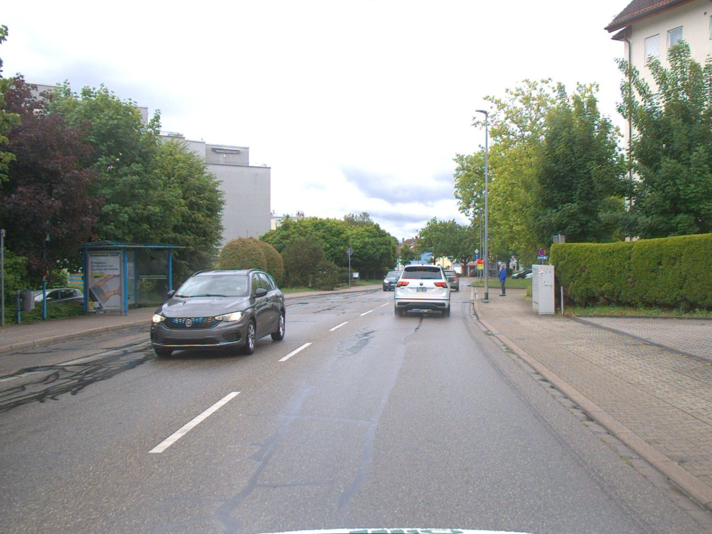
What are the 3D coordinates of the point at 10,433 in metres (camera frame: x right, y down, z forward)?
(-2.77, 1.27, 5.81)

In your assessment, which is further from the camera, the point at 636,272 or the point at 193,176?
the point at 193,176

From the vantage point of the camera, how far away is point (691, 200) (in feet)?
83.8

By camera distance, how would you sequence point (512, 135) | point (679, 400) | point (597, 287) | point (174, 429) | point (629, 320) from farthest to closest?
point (512, 135), point (597, 287), point (629, 320), point (679, 400), point (174, 429)

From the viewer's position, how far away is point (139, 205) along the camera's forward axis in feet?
88.7

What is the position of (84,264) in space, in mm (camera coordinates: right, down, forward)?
(-9423, -60, 25154)

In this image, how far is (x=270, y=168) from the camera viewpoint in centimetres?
7137

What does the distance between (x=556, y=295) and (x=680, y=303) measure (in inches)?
167

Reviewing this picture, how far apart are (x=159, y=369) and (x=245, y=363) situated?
1.33 metres

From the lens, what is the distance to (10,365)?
588 cm

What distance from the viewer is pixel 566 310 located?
22.5 m

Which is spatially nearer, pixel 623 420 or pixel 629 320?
pixel 623 420

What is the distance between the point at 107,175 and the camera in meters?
25.3

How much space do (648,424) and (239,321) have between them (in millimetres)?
7819

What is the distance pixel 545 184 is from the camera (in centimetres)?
3130

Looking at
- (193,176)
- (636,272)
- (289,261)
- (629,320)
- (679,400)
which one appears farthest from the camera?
(289,261)

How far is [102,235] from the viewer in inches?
1017

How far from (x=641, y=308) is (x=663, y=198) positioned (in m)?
7.30

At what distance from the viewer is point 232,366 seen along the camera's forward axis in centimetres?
1160

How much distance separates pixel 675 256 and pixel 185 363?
1357cm

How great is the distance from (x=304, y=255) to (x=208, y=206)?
53.9 feet

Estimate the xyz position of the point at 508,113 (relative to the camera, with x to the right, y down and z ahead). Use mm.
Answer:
(13577, -13055, 63741)
